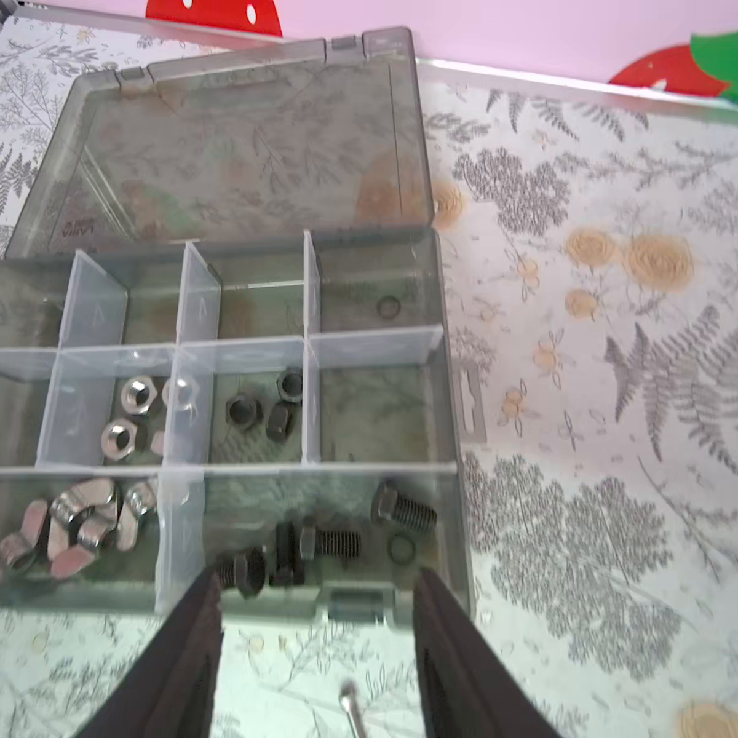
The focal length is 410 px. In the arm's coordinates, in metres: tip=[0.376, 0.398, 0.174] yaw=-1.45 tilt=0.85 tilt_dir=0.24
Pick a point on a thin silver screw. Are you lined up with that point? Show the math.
Thin silver screw: at (352, 705)
Going straight down, the gripper lands at: (354, 563)
Gap right in the image ≈ -0.003 m
Gap up in the image ≈ -0.065 m
Image right, in the arm's axes = (cos(yaw), sin(yaw)) = (cos(-1.45), sin(-1.45)) = (0.121, -0.993)
Image up, in the arm's axes = (-sin(yaw), cos(yaw)) = (0.993, 0.121)
Move = gap right * image right + gap up * image up = -0.003 * (0.121, -0.993) + (-0.065) * (0.993, 0.121) = (-0.065, -0.005) m
Target = tip + move = (0.376, 0.398) + (-0.065, -0.005) = (0.311, 0.393) m
Distance to move = sqrt((-0.065)^2 + (-0.005)^2) = 0.065 m
Lined up (within 0.02 m)? 0.065 >= 0.02, so no
